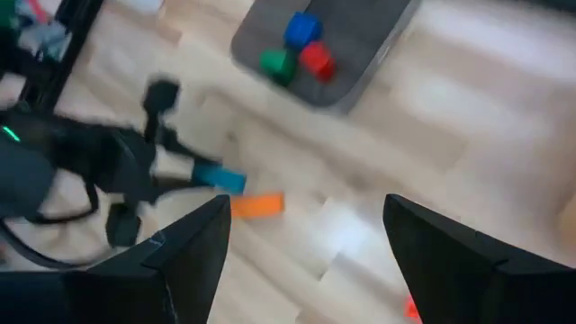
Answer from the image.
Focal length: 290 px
Estimate the camera's range to the blue block located at (302, 31). Use centimetres. Number only.
34.6

Euclidean distance, fingertips → the green block located at (279, 61), in centimetres? Number only.
26.9

how far in front of the tool tip is the red block located at (315, 58), along the approach
Use centimetres. Number only.
25.0

